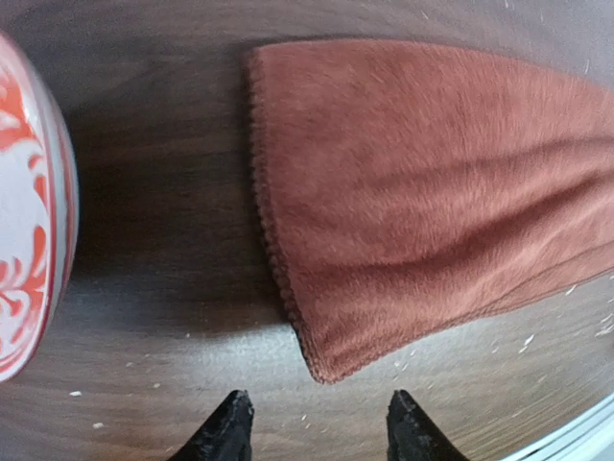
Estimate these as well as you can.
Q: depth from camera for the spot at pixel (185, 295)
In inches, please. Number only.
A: 5.0
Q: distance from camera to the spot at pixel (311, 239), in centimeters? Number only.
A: 13.2
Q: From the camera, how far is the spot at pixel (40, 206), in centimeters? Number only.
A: 9.5
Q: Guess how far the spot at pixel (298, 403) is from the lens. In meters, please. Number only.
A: 0.148
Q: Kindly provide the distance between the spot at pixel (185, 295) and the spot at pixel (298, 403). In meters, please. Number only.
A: 0.078
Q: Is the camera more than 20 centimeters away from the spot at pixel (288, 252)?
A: nope
